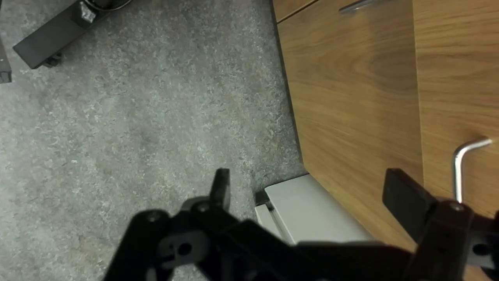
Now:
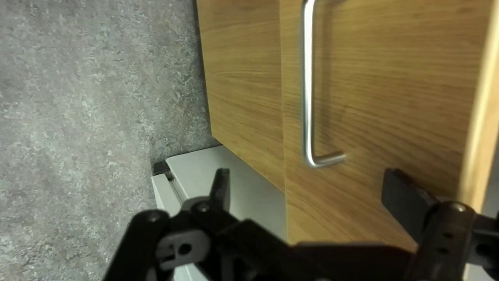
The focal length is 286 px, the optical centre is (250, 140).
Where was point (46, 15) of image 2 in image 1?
[169, 86]
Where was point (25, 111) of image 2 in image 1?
[160, 159]
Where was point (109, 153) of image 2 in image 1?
hidden
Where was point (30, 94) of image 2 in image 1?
[162, 146]
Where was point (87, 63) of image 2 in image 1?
[199, 116]
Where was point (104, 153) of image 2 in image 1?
hidden
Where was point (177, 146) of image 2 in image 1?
[274, 176]
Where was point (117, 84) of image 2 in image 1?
[222, 130]
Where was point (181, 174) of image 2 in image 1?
[279, 205]
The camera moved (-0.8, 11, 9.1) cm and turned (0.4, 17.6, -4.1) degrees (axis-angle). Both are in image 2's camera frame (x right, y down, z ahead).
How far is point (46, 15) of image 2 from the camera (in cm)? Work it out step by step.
In image 1: (169, 86)
Lens distortion: small
Corrected for the turn = (169, 86) rotated by (-0.4, -17.6, 4.1) degrees = (67, 70)
Disparity in y = 70 - 15 = 55 px
Pixels from centre = 70 - 140 = -70 px
Depth = (focal length * move down - pixels from centre * move ahead) / disparity = (286 * 11 - (-70) * 9.1) / 55 = (3146 - (-637)) / 55 = 3783 / 55 = 68.8 cm
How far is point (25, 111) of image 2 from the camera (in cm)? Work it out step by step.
In image 1: (160, 159)
Lens distortion: small
Corrected for the turn = (160, 159) rotated by (-0.4, -17.6, 4.1) degrees = (48, 153)
Disparity in y = 153 - 111 = 42 px
Pixels from centre = 153 - 140 = 13 px
Depth = (focal length * move down - pixels from centre * move ahead) / disparity = (286 * 11 - 13 * 9.1) / 42 = (3146 - 118.3) / 42 = 3027.7 / 42 = 72.1 cm
